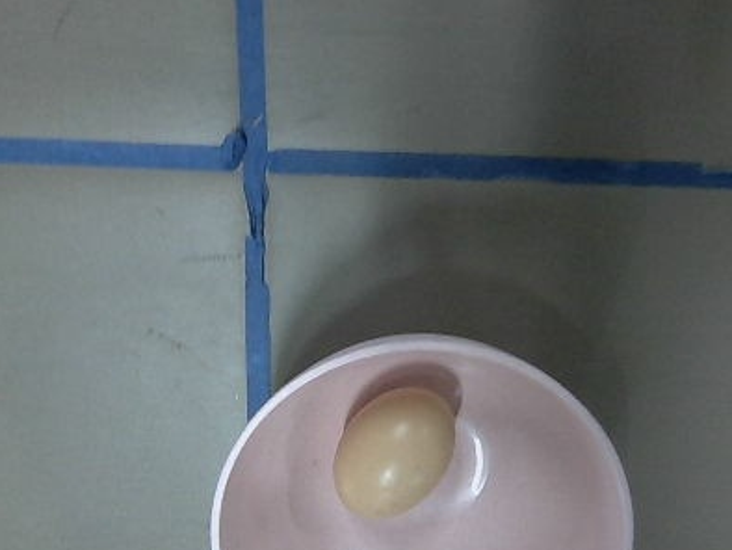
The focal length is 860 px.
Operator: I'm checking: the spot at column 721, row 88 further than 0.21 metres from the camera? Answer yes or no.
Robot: Yes
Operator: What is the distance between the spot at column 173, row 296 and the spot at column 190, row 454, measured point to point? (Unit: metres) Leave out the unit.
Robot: 0.070
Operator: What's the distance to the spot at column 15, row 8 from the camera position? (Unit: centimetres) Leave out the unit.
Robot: 33.4
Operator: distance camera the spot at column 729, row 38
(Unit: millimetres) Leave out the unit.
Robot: 328
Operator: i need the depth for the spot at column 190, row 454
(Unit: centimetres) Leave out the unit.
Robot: 37.0
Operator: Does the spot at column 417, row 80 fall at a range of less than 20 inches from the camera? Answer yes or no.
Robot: Yes
